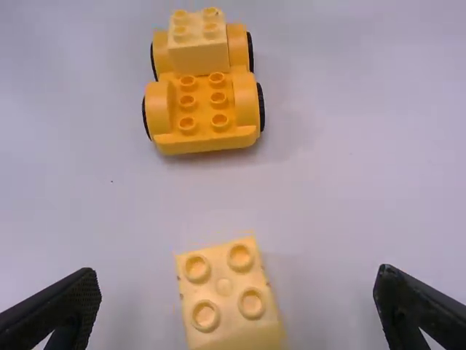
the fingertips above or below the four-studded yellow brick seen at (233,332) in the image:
above
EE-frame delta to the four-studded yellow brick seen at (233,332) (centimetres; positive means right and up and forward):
(-0.1, -1.2, -0.9)
